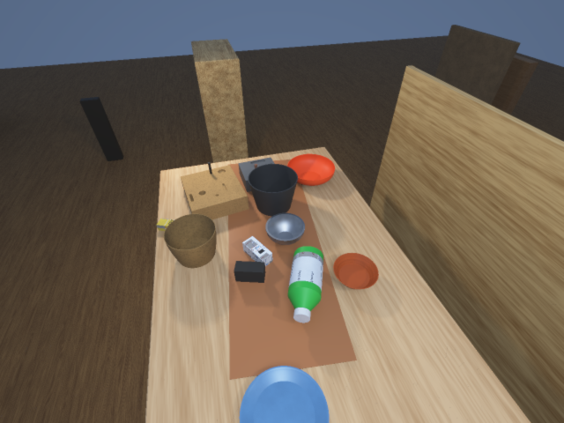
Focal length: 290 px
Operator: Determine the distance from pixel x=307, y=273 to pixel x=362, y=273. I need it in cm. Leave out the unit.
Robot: 14.3
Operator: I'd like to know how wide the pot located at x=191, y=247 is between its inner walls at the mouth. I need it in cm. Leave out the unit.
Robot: 10.6
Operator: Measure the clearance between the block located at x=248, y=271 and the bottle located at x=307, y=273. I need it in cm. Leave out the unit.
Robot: 5.5
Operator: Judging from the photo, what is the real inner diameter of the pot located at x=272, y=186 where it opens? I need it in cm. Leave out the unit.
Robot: 12.2
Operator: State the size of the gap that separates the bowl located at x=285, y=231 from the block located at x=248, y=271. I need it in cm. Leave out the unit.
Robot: 6.5
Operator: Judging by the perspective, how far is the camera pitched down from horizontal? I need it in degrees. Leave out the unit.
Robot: 42
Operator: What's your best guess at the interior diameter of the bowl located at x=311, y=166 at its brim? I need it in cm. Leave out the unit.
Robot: 13.8
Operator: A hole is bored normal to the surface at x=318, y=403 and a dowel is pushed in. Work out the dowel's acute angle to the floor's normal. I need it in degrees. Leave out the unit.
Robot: 24
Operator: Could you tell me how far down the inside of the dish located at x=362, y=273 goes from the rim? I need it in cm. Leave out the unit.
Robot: 2.1
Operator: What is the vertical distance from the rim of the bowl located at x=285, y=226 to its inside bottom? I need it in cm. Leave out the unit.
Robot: 3.7
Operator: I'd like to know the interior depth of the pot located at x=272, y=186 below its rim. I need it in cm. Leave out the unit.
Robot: 8.6
